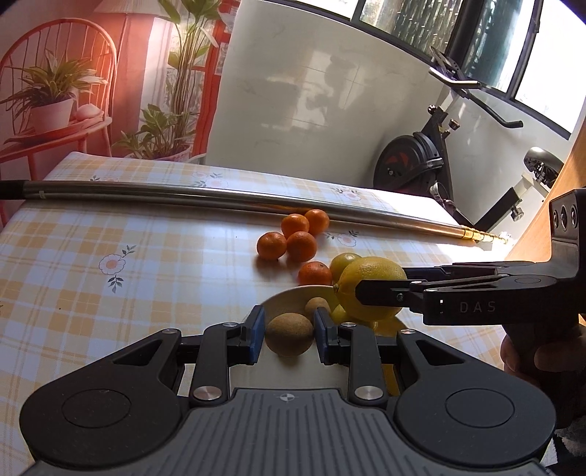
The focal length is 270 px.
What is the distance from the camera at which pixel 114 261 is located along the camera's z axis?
10.11 inches

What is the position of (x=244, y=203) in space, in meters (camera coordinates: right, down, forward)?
(-0.061, -0.062, 0.377)

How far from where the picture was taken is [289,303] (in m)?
0.260

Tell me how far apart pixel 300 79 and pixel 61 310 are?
1.408m

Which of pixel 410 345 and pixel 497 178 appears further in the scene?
pixel 497 178

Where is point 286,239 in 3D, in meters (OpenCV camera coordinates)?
(-0.002, -0.010, 0.326)

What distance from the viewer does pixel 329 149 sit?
1.534 metres

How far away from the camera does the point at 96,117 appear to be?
0.618 meters

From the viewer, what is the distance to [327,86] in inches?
49.83

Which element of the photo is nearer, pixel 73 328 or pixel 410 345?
pixel 410 345

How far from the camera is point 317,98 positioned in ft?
4.290

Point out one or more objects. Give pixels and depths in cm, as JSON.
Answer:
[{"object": "table", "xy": [92, 293], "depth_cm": 21.9}, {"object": "white bowl", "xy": [289, 295], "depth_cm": 26.0}, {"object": "brown kiwi", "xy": [289, 339], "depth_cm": 13.6}, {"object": "long metal pole", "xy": [220, 200], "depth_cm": 36.6}, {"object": "exercise bike", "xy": [421, 161], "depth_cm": 117.6}]

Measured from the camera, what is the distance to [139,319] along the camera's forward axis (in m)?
0.220

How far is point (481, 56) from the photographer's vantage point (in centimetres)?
117.0

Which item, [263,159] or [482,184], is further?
[263,159]

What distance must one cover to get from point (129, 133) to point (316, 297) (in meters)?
0.889

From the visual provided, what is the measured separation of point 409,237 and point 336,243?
17.1 cm

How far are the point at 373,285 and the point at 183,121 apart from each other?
1.039 meters
